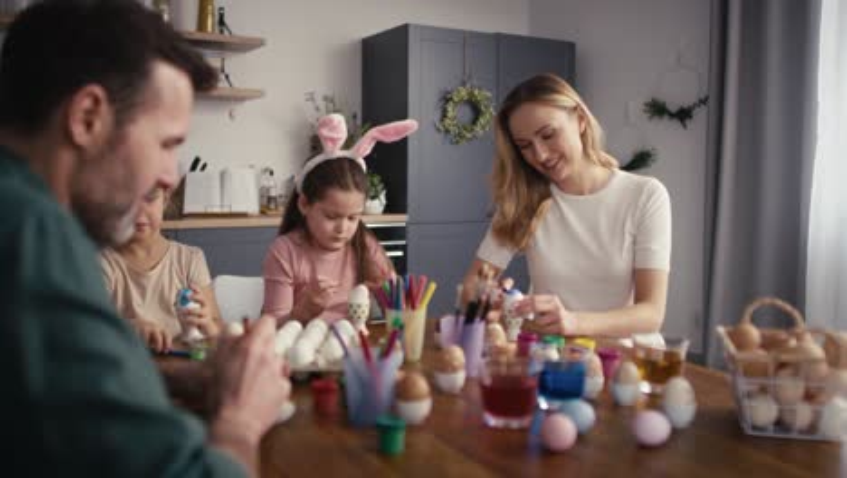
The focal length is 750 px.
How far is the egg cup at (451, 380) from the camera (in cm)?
124.6
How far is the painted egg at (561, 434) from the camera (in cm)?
97.9
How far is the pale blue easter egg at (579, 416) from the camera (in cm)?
103.8
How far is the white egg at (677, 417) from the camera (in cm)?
107.1
